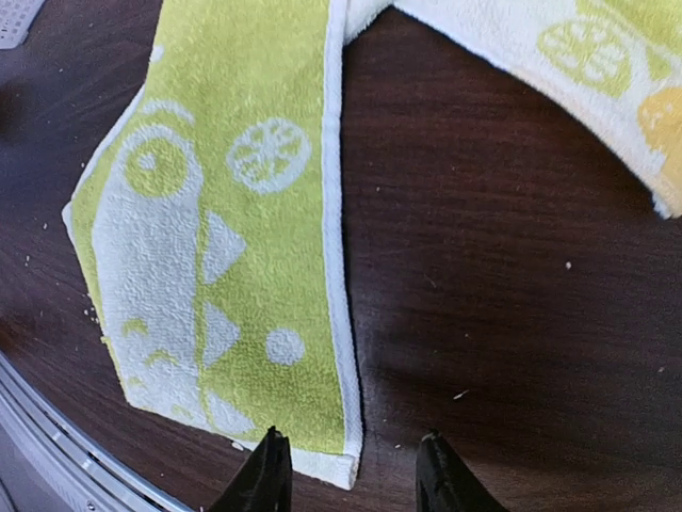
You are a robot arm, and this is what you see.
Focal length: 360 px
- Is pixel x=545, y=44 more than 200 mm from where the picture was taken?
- No
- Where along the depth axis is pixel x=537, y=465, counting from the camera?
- ~105 mm
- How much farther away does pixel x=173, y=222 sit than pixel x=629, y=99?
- ~39 mm
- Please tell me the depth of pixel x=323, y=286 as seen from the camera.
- ~126 mm
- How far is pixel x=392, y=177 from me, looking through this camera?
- ~122 mm
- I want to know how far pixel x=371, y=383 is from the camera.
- ~126 mm
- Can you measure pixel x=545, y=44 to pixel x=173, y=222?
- ~150 mm
